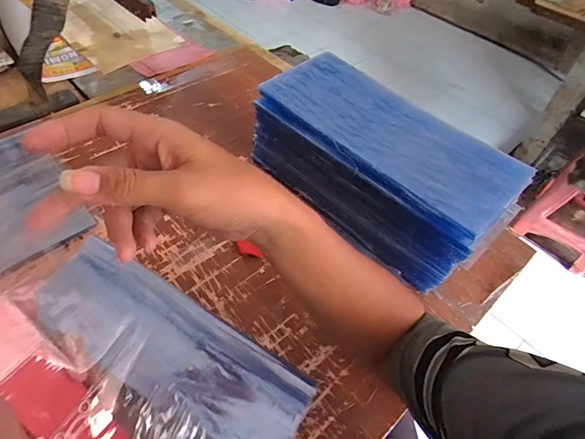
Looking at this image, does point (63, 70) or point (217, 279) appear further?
point (63, 70)

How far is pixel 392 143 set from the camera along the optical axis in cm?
50.3

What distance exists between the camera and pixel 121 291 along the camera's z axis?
1.624 ft

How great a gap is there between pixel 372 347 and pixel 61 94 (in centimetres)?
76.4

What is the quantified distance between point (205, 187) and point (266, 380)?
0.290 m

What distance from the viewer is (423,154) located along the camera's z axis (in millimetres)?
494

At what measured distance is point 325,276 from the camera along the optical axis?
0.335 m

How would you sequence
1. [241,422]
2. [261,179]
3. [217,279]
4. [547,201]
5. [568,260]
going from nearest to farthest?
[261,179] → [241,422] → [217,279] → [547,201] → [568,260]

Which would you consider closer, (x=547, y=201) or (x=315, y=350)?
(x=315, y=350)

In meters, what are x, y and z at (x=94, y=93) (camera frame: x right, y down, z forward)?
(-0.428, -0.271, 0.807)

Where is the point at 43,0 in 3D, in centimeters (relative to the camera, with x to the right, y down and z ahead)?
(-49.4, -43.4, 74.1)

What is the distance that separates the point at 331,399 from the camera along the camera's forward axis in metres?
0.456

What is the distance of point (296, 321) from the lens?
19.95 inches

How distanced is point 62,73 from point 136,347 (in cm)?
80.9

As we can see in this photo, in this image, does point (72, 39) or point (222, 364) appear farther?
point (72, 39)

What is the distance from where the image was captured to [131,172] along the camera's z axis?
0.234 metres

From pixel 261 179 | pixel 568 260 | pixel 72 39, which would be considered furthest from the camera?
pixel 568 260

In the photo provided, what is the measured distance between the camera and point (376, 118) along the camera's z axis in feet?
1.758

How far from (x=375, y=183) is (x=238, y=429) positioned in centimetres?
33.4

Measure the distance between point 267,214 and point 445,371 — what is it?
22.0cm

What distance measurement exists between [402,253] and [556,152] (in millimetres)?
1863

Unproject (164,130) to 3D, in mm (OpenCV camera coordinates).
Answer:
(-85, -59, 249)

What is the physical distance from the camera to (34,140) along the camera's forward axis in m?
0.244
